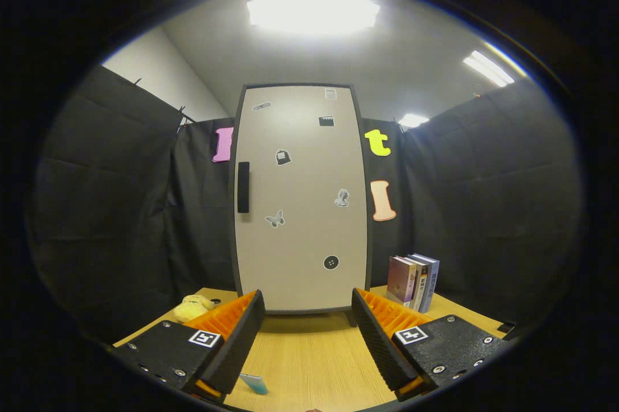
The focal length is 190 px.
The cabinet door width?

13.5 inches.

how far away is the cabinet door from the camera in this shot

18.5 inches.

